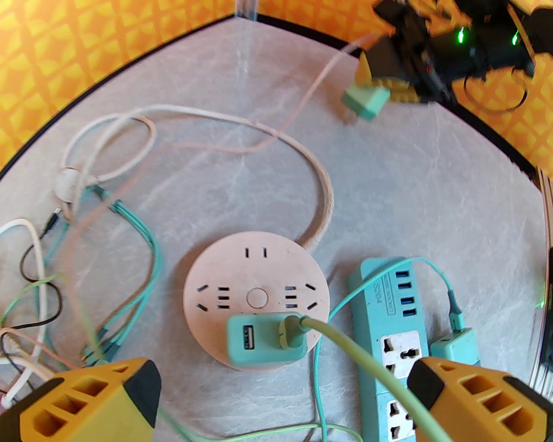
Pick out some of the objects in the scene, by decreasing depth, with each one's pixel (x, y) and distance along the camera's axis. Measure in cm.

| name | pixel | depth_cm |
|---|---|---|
| white power cord | [84, 178] | 22.7 |
| pink cable | [77, 230] | 22.4 |
| black cable | [53, 219] | 21.9 |
| white power cord | [66, 179] | 21.6 |
| teal cable | [55, 245] | 21.4 |
| round pink power strip | [252, 272] | 20.1 |
| teal power strip | [388, 318] | 19.1 |
| teal cable | [109, 345] | 17.8 |

